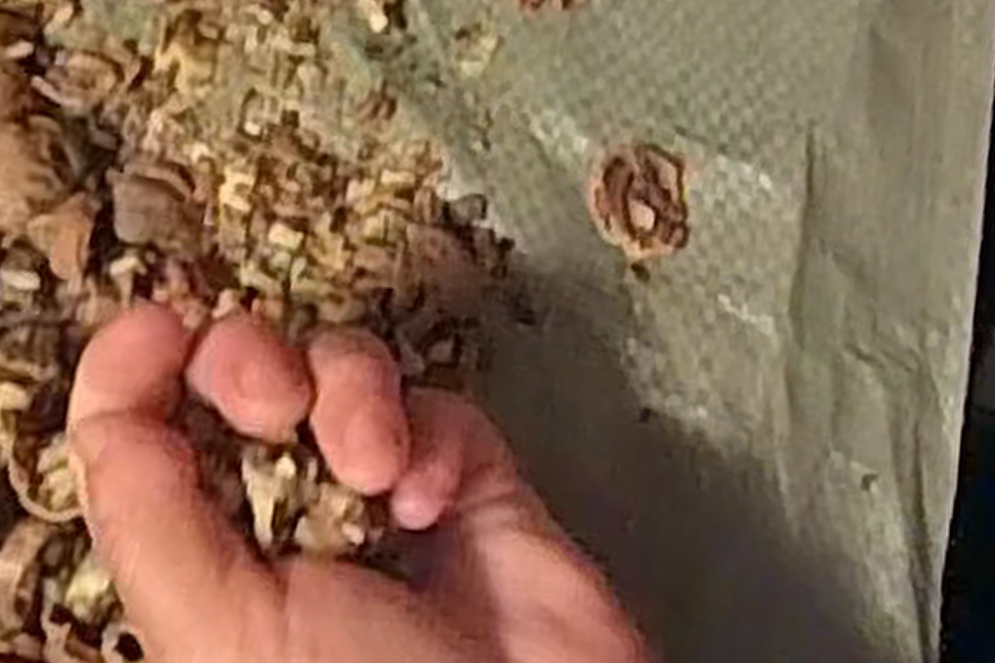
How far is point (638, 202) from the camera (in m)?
0.327
